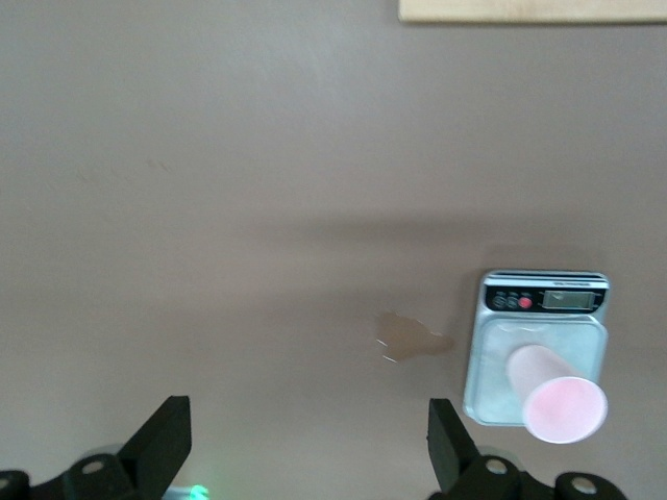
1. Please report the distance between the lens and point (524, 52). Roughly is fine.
40 cm
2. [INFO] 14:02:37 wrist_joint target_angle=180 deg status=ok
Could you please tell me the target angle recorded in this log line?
180 degrees
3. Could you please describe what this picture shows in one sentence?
A robot gripper's two dark fingers reach over a plain pale surface with a small brownish puddle, a digital scale with a pinkish-white cup on it, and the edge of a light wooden piece at the top.
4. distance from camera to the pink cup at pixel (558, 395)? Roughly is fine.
39 cm
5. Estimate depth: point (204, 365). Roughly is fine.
52 cm
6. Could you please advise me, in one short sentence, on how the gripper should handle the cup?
Grip it gently around its sides so that it isn't crushed.
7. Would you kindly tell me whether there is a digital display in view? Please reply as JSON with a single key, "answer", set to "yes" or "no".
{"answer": "yes"}
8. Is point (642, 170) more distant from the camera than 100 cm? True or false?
false
